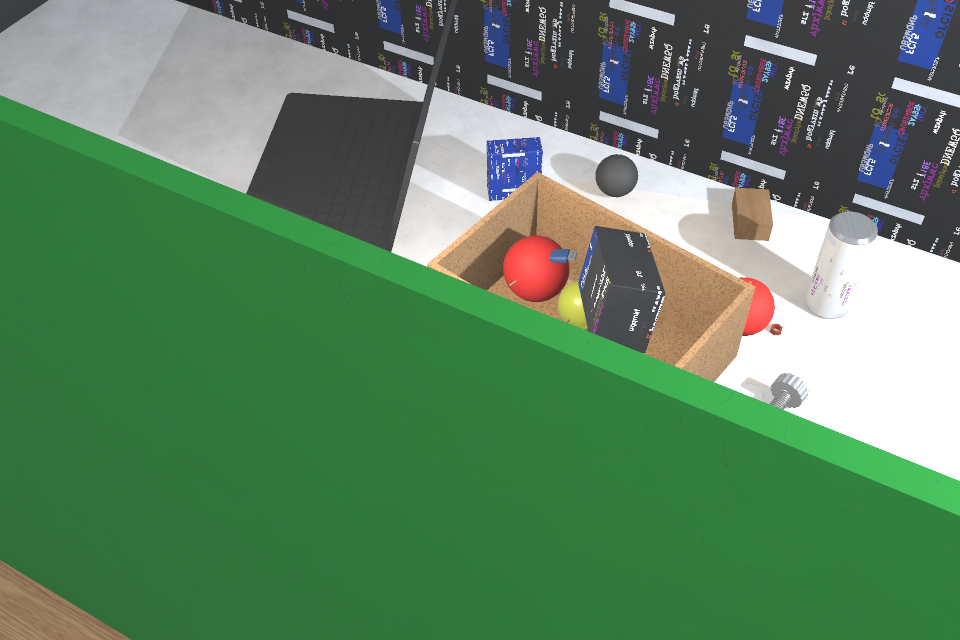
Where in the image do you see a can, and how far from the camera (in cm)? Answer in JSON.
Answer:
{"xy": [840, 264], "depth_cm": 119.1}

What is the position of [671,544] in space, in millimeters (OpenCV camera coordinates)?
(119, 140, 651)

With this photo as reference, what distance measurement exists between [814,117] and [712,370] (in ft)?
2.078

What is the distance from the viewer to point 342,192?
140.7cm

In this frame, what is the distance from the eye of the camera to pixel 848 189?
167.4cm

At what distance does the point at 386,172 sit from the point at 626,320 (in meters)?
0.482

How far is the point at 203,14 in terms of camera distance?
1.715m

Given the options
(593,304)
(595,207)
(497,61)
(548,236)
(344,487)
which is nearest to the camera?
(344,487)

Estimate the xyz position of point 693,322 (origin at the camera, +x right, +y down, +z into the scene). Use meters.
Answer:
(0.251, 0.003, 1.231)

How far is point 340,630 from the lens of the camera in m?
1.100

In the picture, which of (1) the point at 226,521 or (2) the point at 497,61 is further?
(2) the point at 497,61

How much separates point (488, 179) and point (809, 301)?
0.438 meters

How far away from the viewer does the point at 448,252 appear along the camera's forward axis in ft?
3.867

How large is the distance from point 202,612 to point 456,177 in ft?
2.173

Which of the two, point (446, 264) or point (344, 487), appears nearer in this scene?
point (344, 487)

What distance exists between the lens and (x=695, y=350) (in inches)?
42.53

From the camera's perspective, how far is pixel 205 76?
1604 millimetres

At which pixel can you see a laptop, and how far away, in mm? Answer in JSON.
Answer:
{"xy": [346, 158], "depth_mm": 1452}

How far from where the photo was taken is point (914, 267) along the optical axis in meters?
1.318
